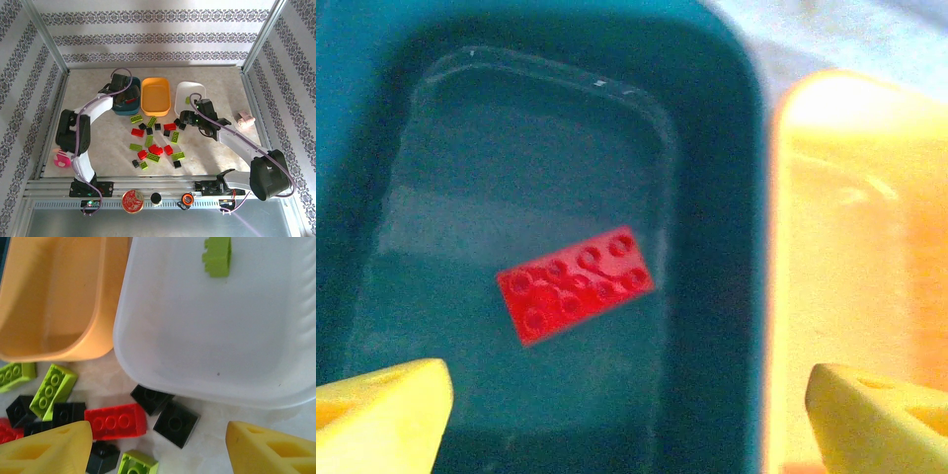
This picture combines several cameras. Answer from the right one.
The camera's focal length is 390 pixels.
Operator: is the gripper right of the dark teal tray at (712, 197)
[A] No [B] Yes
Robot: A
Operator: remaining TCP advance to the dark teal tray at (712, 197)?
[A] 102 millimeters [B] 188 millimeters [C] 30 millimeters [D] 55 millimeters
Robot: A
